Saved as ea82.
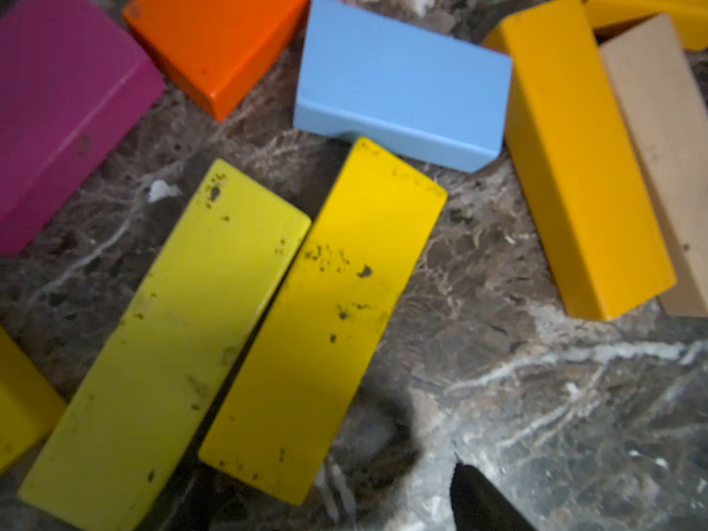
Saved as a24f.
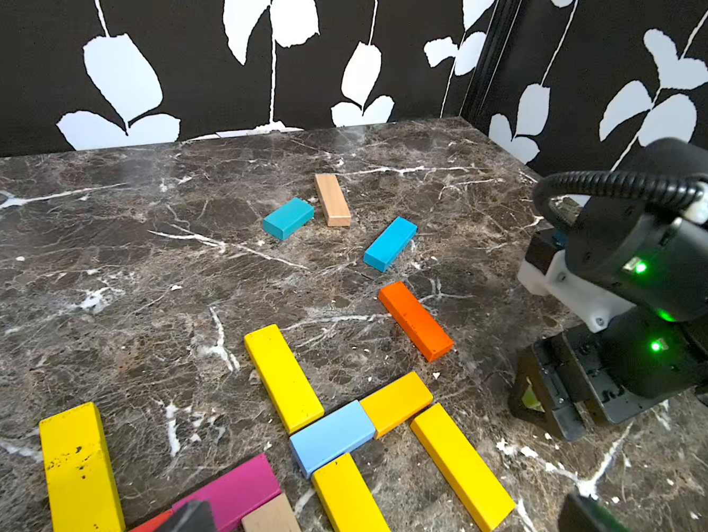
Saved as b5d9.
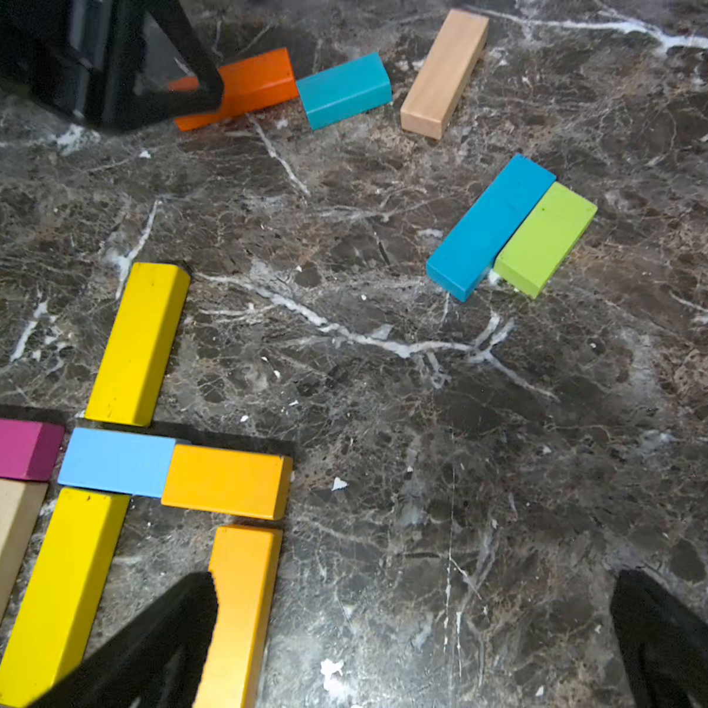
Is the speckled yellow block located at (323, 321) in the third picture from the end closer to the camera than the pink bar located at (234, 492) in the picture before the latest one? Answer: Yep.
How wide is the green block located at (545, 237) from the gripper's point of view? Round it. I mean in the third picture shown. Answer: 3 centimeters.
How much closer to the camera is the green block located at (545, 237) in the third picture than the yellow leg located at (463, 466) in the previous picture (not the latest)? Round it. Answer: 5 centimeters.
